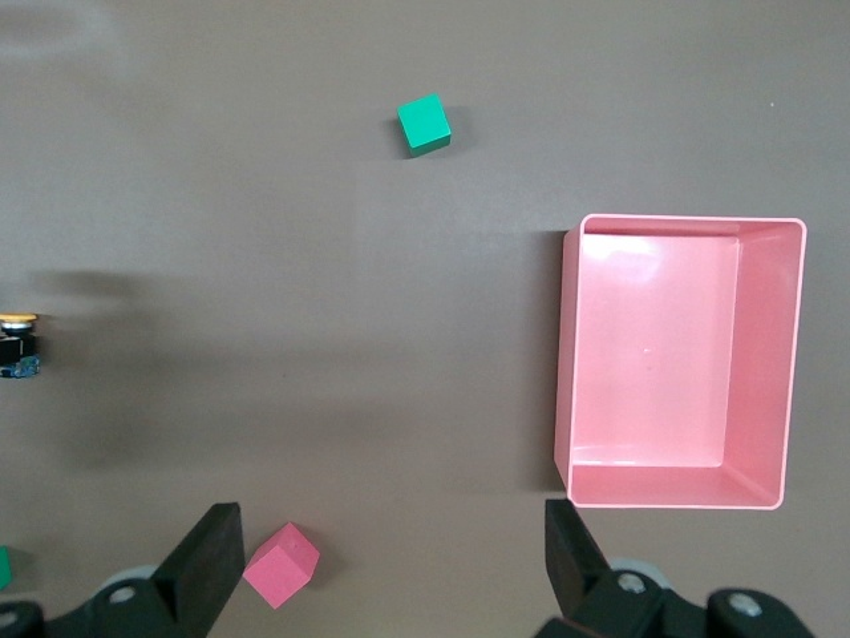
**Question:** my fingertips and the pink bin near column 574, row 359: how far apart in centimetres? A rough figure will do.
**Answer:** 44

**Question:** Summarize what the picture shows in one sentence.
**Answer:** A black two-fingered gripper is above a grey surface with an empty pink bin, green and pink blocks, and part of a small device with a yellow top at the left edge.

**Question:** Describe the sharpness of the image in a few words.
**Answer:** Mostly sharp and clear

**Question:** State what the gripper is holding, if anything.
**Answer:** The gripper is open and isn't holding anything.

